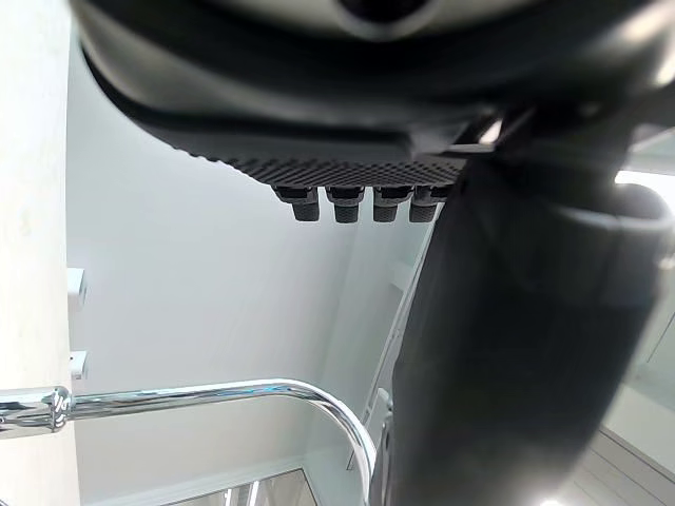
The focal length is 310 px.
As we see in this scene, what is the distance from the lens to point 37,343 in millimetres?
607

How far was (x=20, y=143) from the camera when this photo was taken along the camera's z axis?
46.9cm

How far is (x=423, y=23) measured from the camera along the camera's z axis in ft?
0.12

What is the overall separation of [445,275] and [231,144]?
0.144ft

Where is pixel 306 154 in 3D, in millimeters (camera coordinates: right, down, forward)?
(-8, -21, 57)

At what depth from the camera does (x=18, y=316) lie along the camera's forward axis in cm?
51.3

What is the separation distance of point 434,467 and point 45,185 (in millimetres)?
840

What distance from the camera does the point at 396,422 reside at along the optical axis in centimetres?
6.6

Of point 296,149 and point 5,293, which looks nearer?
point 296,149

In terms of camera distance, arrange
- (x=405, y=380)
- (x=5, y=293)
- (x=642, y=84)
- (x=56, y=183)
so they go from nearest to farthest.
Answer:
(x=642, y=84) → (x=405, y=380) → (x=5, y=293) → (x=56, y=183)

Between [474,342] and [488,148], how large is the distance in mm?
32

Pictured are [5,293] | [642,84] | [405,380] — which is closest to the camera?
[642,84]

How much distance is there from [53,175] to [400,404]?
87.3 cm

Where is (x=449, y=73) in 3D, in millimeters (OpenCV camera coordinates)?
(13, -26, 42)

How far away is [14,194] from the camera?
465 mm

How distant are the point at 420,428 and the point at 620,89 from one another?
0.06 m

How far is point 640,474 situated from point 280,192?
202.9cm

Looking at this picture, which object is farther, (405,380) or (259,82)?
(405,380)

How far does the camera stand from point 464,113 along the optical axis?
0.151 feet

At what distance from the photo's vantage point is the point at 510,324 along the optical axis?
0.05 m

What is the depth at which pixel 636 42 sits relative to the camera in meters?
0.04

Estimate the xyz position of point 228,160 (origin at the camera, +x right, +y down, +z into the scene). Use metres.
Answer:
(-0.025, -0.021, 0.062)

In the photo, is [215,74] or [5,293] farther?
[5,293]
